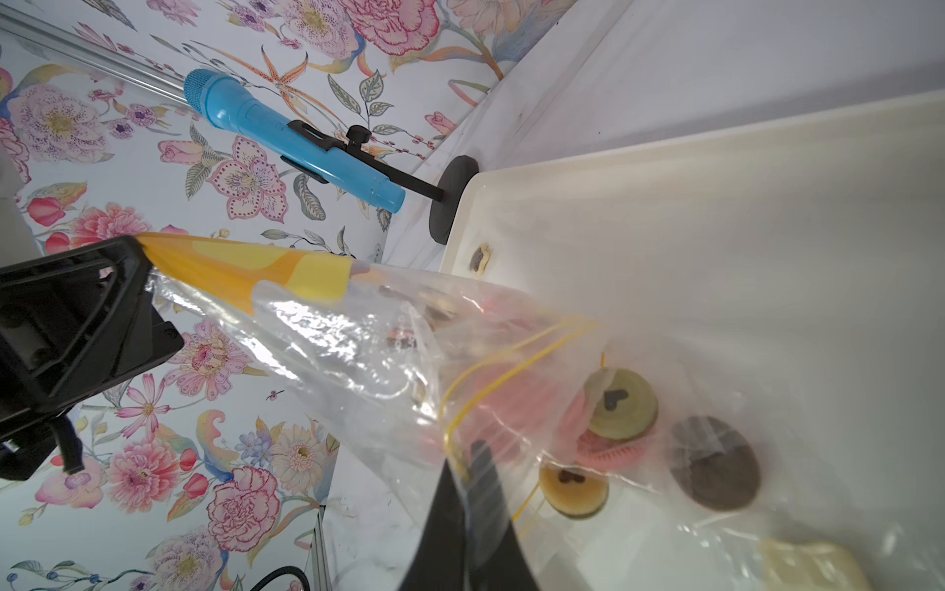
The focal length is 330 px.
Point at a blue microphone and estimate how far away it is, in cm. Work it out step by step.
Pixel: (214, 93)
Endpoints: (186, 77), (396, 211)
Apparent span = √((396 - 186)² + (211 - 77)²) = 249 px
Real span ≈ 23.4 cm
Depth = focal length × real span / apparent span = 330 × 23.4 / 249 = 31.0 cm
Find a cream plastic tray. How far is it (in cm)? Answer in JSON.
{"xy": [756, 243], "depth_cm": 12.5}
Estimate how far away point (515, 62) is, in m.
0.416
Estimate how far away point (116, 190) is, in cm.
61.1
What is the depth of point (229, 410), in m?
0.676
